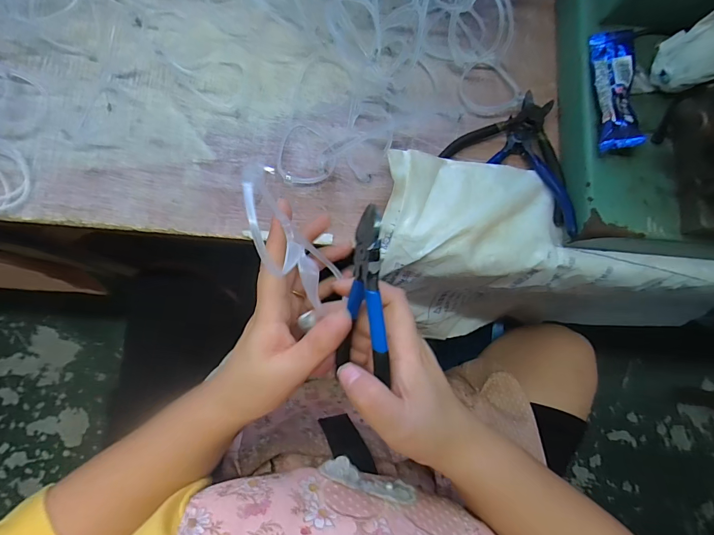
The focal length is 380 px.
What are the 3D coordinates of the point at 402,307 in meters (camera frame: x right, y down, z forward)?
(0.028, 0.024, 0.232)

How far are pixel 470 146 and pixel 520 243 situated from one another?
103 mm

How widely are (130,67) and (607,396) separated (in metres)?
1.28

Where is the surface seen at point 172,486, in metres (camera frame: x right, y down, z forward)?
(-0.121, 0.143, 0.251)

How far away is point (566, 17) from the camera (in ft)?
1.23

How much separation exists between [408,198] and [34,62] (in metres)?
0.38

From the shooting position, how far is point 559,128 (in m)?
0.36

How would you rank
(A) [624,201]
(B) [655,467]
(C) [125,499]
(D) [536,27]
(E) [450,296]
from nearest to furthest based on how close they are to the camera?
(C) [125,499]
(A) [624,201]
(D) [536,27]
(E) [450,296]
(B) [655,467]

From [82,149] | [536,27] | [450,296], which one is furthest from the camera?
[450,296]

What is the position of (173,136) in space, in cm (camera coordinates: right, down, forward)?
(-17.0, -12.1, 35.3)

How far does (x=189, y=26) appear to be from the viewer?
0.37 meters

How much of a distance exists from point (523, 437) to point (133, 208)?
0.48m

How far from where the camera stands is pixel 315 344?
23.0 cm

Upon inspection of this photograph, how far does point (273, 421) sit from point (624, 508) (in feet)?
3.54

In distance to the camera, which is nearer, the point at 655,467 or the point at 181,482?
the point at 181,482

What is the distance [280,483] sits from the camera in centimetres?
25.4

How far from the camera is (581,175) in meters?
0.33

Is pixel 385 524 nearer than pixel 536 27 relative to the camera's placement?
Yes

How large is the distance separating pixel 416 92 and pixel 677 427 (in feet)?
4.04

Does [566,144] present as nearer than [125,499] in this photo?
No

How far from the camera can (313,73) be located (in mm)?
369

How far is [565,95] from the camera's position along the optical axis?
0.36m

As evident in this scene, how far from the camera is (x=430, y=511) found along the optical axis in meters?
0.26
